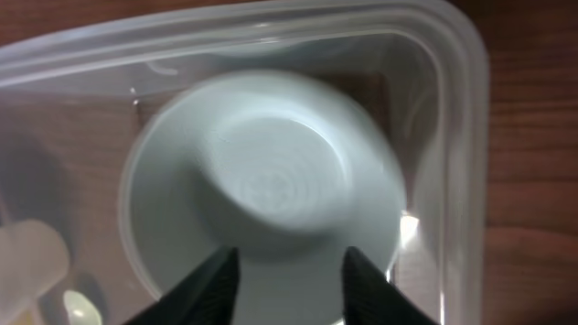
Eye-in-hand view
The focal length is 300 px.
**Question:** If I drew a straight line from the surface at 550,313 to the surface at 195,84, how long would it be? [centimeters] Leave out the unit.
**Answer:** 24.8

**Question:** Which is further off, the surface at 195,84 or the surface at 452,42?
**Answer:** surface at 195,84

**Question:** Which is farther from the spot the photo was taken from, the surface at 53,217 or the surface at 503,297?
**Answer:** surface at 53,217

**Question:** The surface at 276,149 is how far from the camera? [centimeters] Leave out the unit.
**Answer:** 18.0

